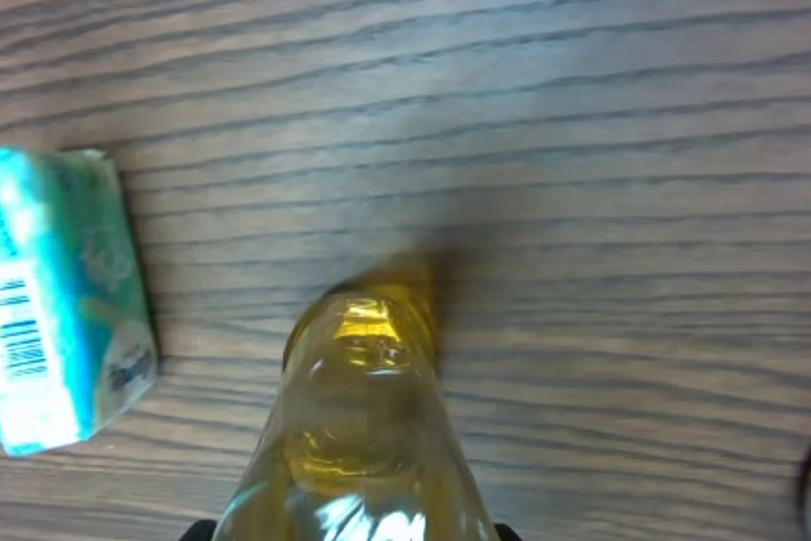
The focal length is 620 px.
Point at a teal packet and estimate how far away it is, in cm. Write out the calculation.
Position in the image: (38, 257)
Edges: (13, 149), (81, 439)
Size in pixels = sqrt((81 - 13)^2 + (439 - 149)^2) = 298 px
True size ≈ 7.2 cm
Depth = focal length * true size / size in pixels = 620 * 7.2 / 298 = 15.0 cm
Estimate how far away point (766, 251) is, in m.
0.170
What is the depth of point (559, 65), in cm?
16.5
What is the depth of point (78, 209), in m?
0.161
